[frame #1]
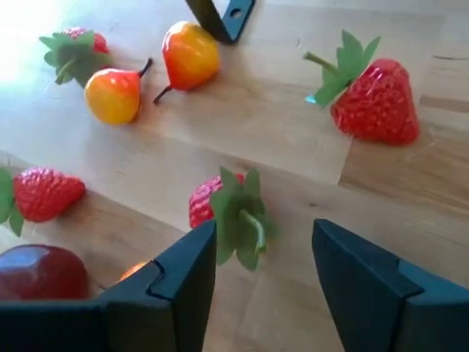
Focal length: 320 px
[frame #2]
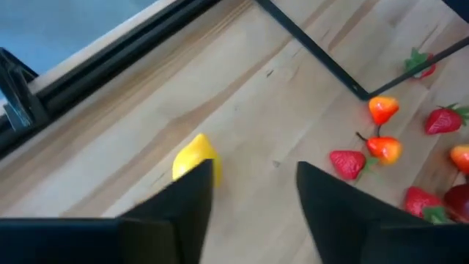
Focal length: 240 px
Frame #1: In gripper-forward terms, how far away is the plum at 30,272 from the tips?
1.8 centimetres.

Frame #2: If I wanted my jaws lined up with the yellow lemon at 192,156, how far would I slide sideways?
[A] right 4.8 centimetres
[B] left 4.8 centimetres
[B]

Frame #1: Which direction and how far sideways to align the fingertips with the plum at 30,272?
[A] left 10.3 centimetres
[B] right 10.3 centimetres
[A]

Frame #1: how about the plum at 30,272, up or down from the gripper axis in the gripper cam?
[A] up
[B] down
[B]

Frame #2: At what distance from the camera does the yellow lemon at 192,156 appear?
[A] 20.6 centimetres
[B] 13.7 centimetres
[A]

